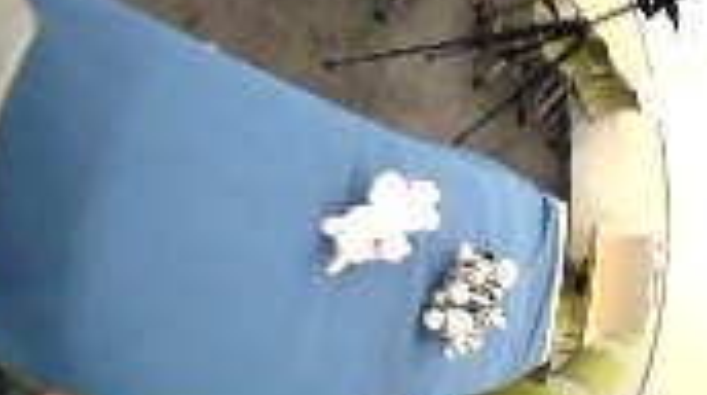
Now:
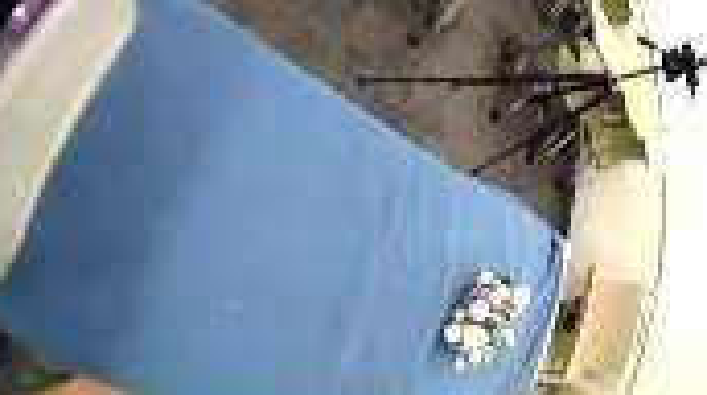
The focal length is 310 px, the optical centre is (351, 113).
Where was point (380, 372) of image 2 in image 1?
[351, 372]
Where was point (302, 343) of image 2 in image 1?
[250, 349]
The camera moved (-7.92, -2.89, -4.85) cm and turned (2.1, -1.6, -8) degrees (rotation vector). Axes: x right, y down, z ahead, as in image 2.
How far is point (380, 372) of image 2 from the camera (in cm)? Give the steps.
Same point in image 1: (351, 372)
Lens distortion: too large to triangulate
Depth by eye: about 36.1 cm
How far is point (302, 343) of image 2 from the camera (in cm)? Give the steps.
Same point in image 1: (250, 349)
Lens distortion: too large to triangulate
Depth by eye: about 32.1 cm
